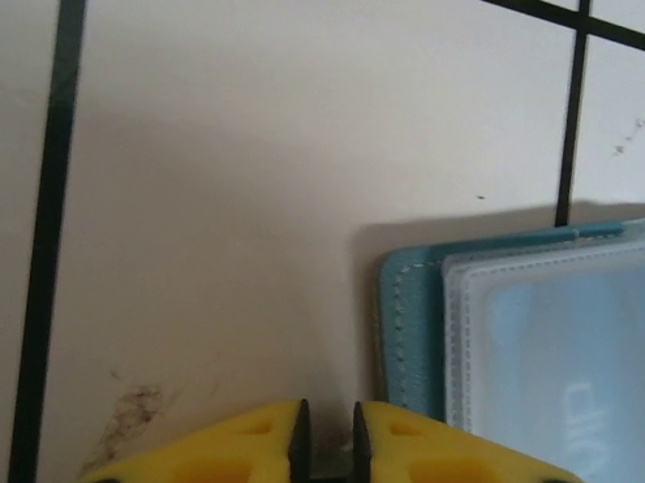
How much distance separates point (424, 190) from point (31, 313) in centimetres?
7.1

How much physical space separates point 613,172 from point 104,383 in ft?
0.372

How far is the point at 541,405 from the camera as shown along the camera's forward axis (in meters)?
0.098

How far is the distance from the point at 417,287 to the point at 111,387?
0.181ft

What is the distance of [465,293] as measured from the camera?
95mm

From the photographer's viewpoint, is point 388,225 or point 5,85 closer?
point 5,85

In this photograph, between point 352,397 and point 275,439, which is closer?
point 275,439

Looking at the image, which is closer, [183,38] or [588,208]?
[183,38]

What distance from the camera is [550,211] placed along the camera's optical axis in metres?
0.111

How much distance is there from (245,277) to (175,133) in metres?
0.027

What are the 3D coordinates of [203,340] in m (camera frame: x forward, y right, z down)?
(0.088, -0.020, 0.017)

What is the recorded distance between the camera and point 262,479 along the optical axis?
64 mm

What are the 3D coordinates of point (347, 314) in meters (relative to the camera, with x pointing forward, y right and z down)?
(0.096, 0.005, 0.014)

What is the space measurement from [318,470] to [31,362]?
0.053m

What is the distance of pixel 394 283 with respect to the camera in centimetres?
9.5

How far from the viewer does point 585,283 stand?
3.92 inches

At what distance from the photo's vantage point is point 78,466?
82 millimetres

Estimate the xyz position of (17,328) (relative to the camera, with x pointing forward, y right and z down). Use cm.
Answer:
(7.9, -4.7, 1.3)

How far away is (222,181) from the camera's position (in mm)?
88

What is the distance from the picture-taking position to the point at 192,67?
0.085m

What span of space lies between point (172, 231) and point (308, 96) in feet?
0.110
